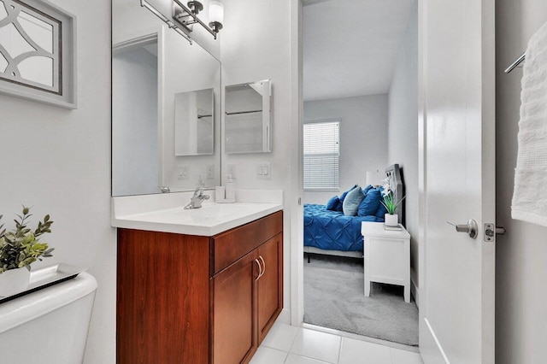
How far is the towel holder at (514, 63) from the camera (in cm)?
62.8
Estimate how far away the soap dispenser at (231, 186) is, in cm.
182.1
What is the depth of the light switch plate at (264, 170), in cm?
181.8
